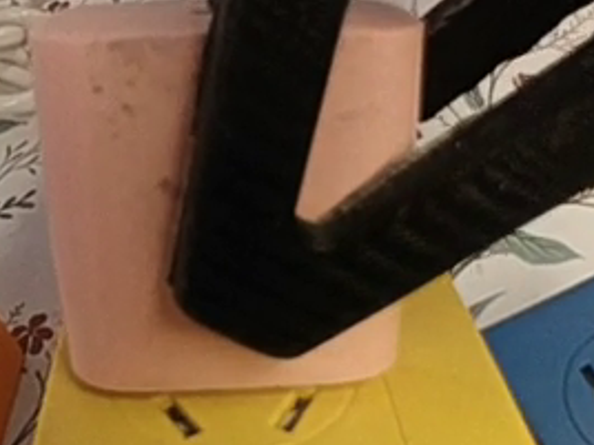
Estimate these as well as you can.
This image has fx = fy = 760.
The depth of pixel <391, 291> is 7.4 cm.
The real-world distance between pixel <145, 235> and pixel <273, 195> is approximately 1.6 cm.
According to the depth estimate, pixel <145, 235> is 7.6 cm from the camera.
